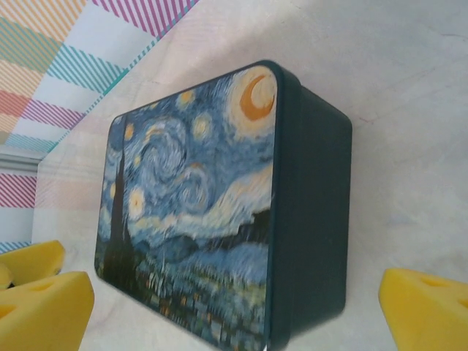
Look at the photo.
From the end effector fingertips to the painted box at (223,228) it is 4.0 centimeters.
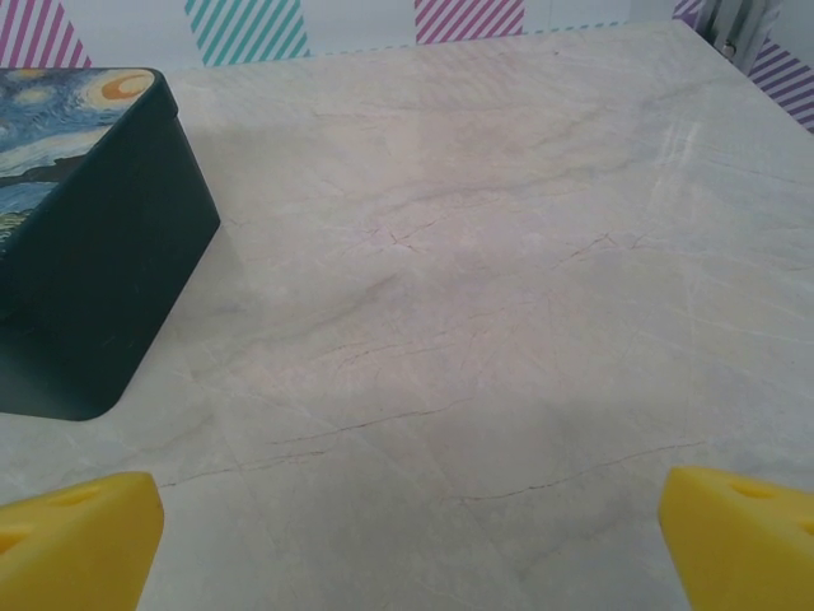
From the end effector fingertips to the box lid it is 19.1 centimeters.
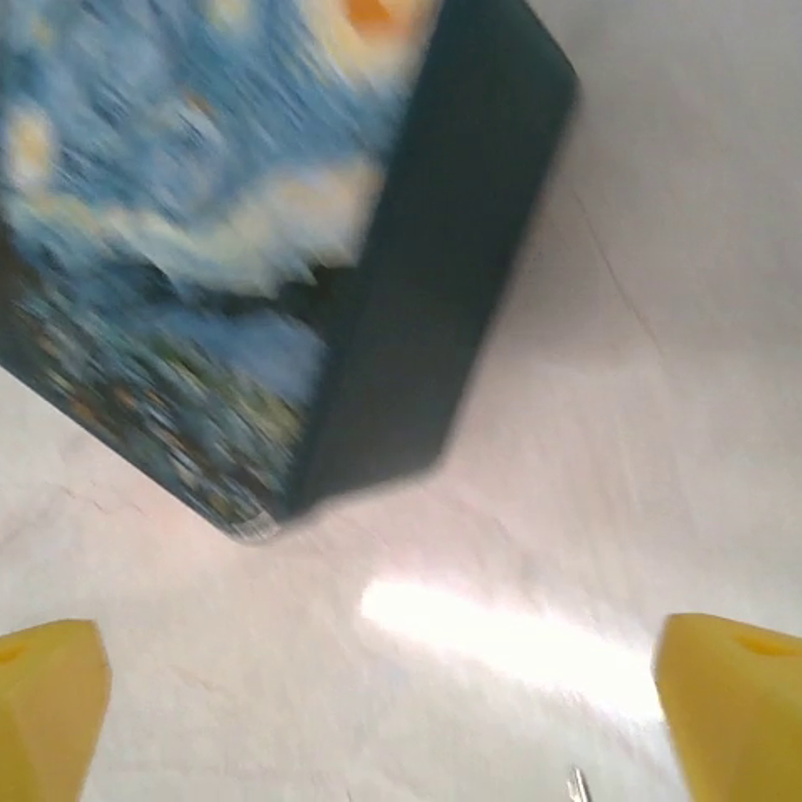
From the end effector fingertips to the painted box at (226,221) it is 9.0 centimeters.
